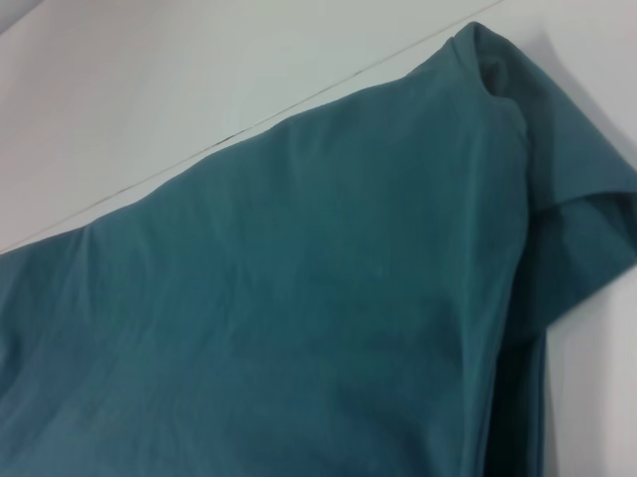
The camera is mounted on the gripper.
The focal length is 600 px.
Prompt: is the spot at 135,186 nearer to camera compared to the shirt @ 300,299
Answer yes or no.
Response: No

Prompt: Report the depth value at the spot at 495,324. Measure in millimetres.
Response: Roughly 233 millimeters.

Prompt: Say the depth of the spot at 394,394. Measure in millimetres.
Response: It's about 247 millimeters away.

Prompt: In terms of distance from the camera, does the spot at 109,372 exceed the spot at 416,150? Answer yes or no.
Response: Yes

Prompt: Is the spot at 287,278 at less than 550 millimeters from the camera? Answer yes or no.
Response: Yes

